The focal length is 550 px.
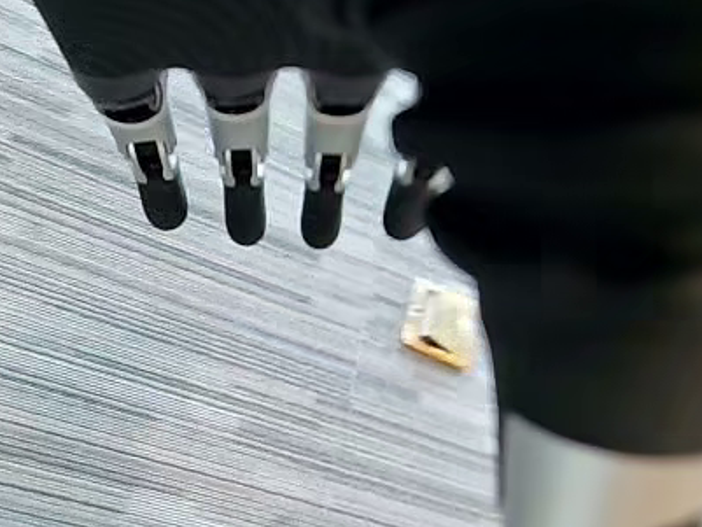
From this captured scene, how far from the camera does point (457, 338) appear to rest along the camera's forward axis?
846 millimetres

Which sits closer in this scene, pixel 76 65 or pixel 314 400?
pixel 76 65

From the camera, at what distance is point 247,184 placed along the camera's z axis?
19.2cm

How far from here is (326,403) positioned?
72.2cm

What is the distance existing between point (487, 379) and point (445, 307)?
13.2 centimetres

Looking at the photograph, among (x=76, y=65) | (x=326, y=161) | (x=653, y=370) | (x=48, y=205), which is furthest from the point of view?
(x=48, y=205)

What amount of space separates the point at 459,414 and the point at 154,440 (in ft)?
1.441

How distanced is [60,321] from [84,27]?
24.10 inches

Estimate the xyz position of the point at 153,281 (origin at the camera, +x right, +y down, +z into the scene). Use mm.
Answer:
(-249, 23, 680)

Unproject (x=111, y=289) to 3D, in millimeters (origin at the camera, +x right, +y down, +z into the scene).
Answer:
(-291, 32, 654)

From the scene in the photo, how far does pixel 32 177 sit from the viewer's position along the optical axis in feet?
2.171

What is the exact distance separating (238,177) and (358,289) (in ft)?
2.061

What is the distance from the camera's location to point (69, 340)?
2.008 ft

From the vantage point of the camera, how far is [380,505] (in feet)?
2.306

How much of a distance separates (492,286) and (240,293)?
0.679 m

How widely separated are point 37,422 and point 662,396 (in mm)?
653

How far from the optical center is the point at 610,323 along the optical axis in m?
0.056

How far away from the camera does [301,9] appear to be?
0.079 m

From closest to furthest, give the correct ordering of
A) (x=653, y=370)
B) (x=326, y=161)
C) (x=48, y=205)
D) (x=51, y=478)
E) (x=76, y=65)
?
(x=653, y=370) < (x=76, y=65) < (x=326, y=161) < (x=51, y=478) < (x=48, y=205)

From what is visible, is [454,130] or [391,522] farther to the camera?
[391,522]

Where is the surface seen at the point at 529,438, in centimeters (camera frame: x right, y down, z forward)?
(2.3, 2.3, 6.9)

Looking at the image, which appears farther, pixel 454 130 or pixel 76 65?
pixel 76 65

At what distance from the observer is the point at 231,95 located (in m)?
0.144
